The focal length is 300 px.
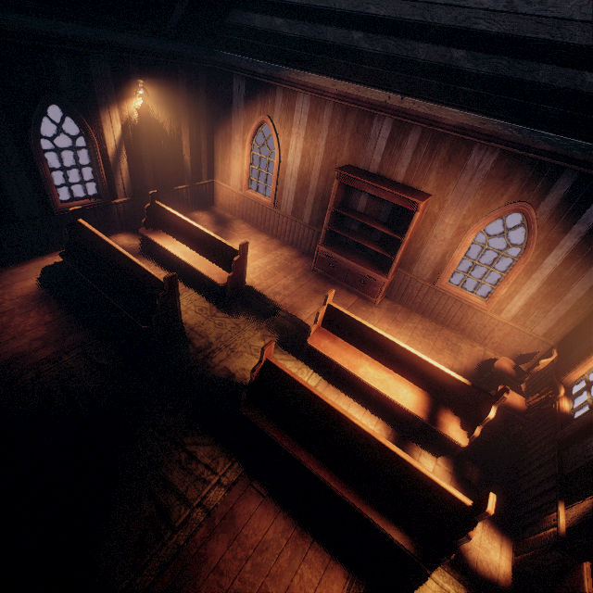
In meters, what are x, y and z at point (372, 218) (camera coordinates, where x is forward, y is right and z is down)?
(6.92, 1.76, -1.83)

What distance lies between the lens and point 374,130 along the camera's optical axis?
6148 mm

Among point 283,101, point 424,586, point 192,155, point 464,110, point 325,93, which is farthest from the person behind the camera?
point 192,155

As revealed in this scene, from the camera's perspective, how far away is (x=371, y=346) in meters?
5.15

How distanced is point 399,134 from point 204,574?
7.44 m

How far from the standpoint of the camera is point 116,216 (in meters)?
7.51

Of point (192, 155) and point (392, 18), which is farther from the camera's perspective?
point (192, 155)

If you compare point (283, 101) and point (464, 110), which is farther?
point (283, 101)

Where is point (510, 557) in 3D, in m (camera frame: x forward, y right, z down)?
(3.76, 2.71, 3.31)

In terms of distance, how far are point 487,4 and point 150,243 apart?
797 cm

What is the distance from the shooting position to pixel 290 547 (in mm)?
3463

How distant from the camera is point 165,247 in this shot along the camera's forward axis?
6.76m

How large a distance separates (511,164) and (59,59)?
824 centimetres

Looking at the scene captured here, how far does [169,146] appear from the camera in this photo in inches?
307

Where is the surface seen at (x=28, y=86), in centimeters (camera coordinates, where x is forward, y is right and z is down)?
(519, -469, -367)

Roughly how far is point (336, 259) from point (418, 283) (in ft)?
6.59

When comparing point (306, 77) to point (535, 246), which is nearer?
point (535, 246)

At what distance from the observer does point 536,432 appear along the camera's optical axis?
189 inches

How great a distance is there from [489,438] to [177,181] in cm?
943

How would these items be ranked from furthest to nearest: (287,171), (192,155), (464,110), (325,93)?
(192,155) > (287,171) > (325,93) > (464,110)

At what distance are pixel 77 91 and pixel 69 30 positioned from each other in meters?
0.92

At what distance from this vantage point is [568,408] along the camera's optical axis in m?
4.45

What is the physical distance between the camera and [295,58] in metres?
6.49
